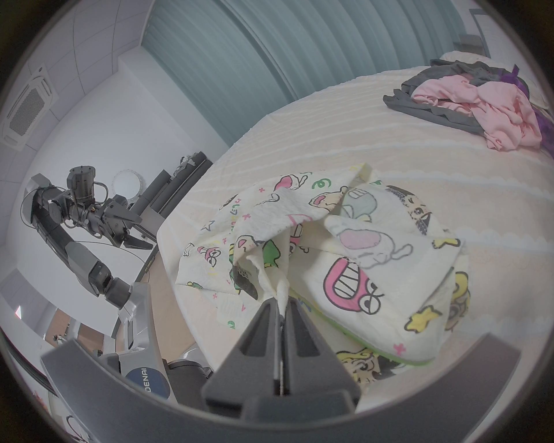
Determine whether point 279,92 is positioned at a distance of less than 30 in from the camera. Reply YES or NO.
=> NO
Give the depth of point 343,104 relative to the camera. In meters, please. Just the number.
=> 0.416
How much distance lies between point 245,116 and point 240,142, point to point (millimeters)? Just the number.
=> 1150
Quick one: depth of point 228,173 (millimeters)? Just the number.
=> 569
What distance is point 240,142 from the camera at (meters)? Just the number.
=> 0.982
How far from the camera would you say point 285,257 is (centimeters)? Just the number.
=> 12.1
